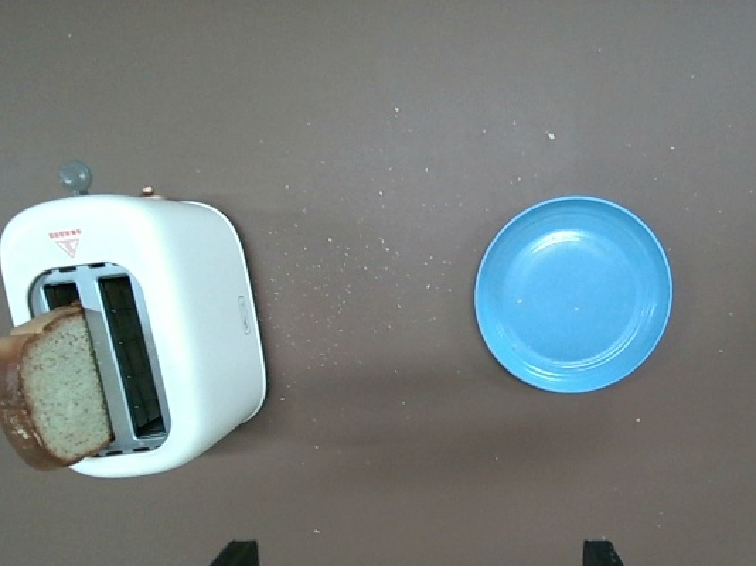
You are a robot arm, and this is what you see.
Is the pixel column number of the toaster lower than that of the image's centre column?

yes

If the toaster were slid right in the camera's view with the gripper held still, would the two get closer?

yes

